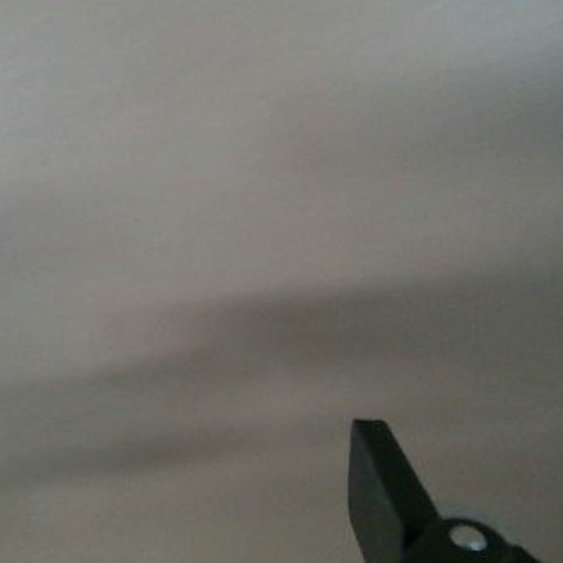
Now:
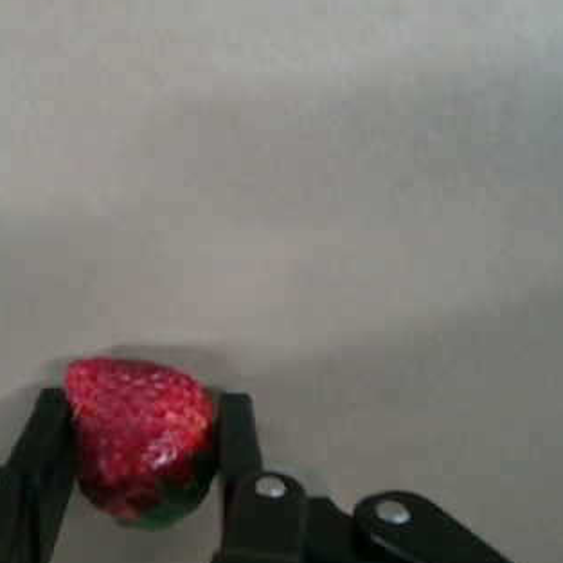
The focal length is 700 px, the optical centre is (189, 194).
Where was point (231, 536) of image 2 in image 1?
on the gripper
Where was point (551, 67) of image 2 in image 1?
out of view
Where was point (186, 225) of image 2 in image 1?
out of view
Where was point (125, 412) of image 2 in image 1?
out of view
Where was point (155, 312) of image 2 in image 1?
out of view
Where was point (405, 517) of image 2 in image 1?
on the gripper
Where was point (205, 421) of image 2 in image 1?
moved
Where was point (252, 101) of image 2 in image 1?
out of view
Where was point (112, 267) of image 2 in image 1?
out of view
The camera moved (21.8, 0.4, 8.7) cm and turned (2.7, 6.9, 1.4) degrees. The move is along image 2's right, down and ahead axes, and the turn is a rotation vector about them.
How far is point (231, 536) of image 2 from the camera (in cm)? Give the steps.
Same point in image 1: it moves with the camera, so can't triangulate
Depth by eye ≈ 10.2 cm
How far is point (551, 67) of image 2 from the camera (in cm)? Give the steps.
Same point in image 1: out of view, so can't triangulate
Depth by eye ≈ 15.9 cm
